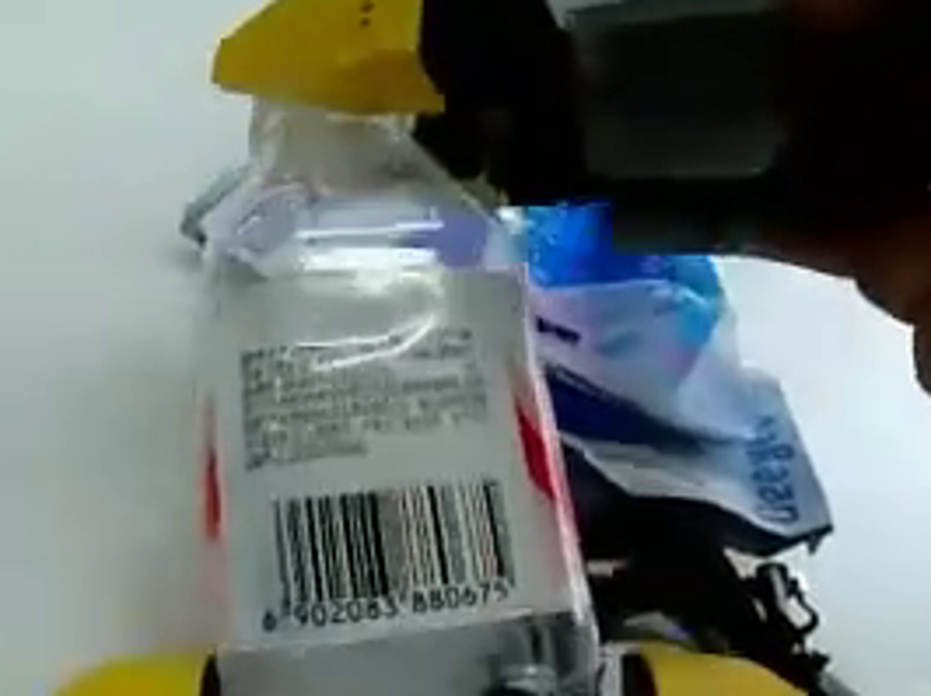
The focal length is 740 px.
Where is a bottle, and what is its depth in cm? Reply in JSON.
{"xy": [407, 666], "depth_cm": 9.1}
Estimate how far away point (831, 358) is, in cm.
37.8
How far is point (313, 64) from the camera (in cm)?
10.9
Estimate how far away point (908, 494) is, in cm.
31.5
